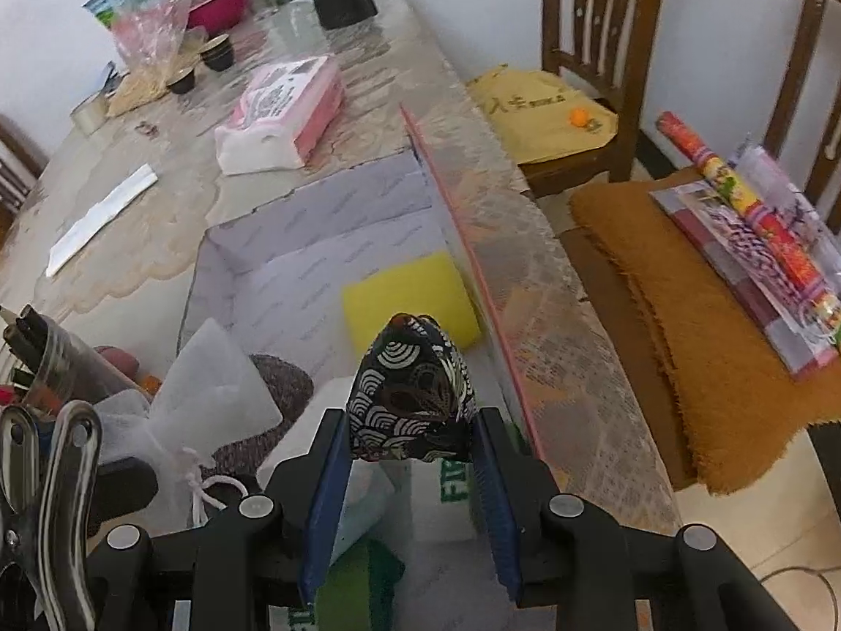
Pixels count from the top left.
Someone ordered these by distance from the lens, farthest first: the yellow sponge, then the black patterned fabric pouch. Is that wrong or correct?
correct
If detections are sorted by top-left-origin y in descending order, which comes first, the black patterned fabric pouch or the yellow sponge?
the black patterned fabric pouch
